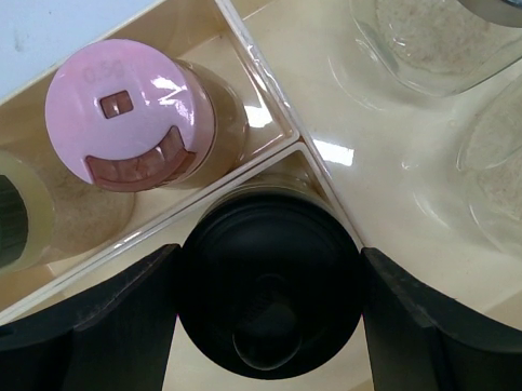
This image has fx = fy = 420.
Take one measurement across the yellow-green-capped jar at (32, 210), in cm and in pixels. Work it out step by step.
True size ≈ 5.0 cm
Edges: (18, 142), (43, 263)
Apparent size = sqrt((43 - 18)^2 + (263 - 142)^2) = 124 px
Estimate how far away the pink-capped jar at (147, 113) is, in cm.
12.8
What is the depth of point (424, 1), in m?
0.227
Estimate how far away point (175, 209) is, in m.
0.170
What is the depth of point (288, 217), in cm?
12.5
